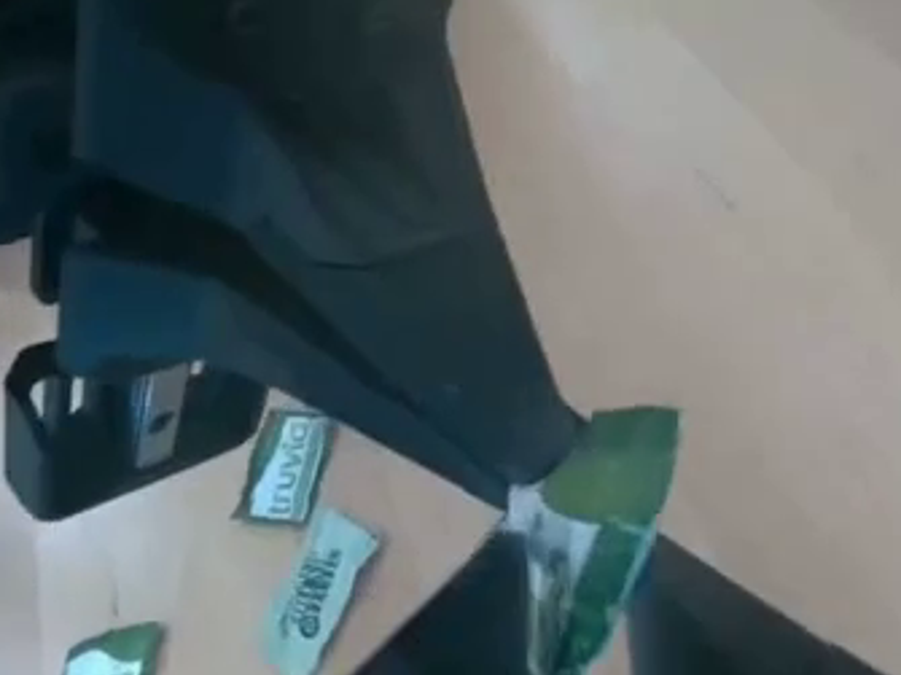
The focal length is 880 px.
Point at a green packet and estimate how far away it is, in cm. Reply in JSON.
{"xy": [601, 528], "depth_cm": 9.5}
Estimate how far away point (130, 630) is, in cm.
36.3
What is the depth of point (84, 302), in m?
0.138
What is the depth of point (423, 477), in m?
0.327
